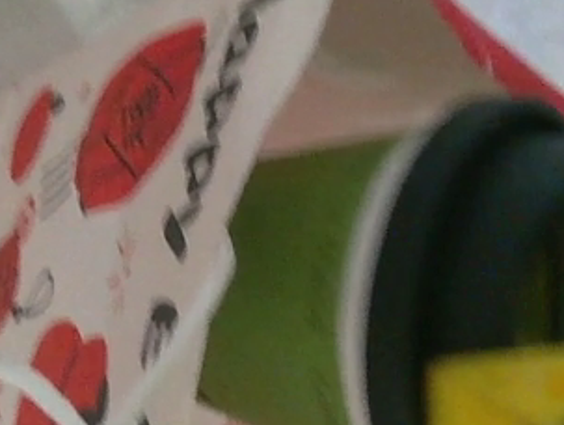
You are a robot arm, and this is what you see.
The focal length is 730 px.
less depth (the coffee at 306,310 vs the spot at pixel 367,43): the coffee at 306,310
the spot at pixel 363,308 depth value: 0.13 m
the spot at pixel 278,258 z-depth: 0.15 m
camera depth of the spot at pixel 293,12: 0.15 m
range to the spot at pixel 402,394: 0.13 m
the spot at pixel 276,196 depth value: 0.16 m
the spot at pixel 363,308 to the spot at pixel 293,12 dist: 0.06 m
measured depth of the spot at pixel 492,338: 0.12 m
